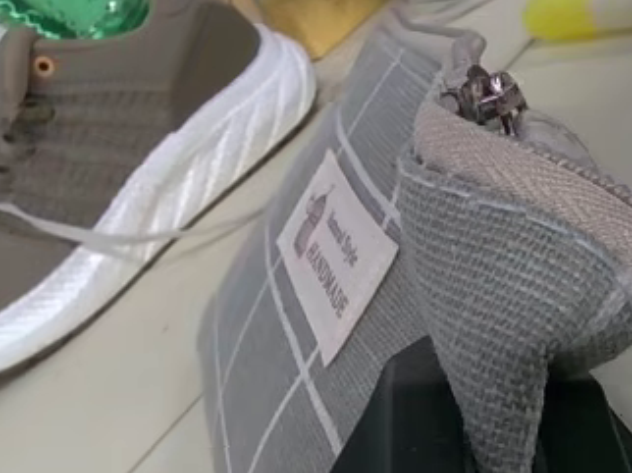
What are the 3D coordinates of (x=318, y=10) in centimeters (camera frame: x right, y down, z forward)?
(0.3, -14.2, 50.6)

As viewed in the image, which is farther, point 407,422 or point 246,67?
point 246,67

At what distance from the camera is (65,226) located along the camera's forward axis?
0.365 metres

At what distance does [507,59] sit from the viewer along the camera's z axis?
13.59 inches

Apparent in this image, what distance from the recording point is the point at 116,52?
38.0 cm

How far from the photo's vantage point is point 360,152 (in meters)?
0.149

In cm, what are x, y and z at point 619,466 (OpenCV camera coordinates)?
(2.5, 1.9, 6.1)

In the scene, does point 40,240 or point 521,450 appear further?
point 40,240

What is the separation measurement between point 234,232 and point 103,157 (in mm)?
72

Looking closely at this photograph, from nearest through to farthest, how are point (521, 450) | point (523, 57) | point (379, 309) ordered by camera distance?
point (521, 450) < point (379, 309) < point (523, 57)

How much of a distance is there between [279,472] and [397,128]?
0.213 ft

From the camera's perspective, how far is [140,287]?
374 millimetres

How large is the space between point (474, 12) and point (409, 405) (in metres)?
0.389

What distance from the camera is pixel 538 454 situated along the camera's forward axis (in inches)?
2.49

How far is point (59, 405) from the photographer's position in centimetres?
32.2

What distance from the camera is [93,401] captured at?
307mm

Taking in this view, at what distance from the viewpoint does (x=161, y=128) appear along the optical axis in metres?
0.386

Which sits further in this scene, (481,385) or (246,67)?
(246,67)

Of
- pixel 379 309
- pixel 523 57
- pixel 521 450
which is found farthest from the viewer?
pixel 523 57

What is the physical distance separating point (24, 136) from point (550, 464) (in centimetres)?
34.9

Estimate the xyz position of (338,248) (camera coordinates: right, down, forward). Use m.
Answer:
(0.004, 0.002, 0.143)

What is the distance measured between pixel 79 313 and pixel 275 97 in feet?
0.472

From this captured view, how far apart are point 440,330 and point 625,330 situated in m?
0.016
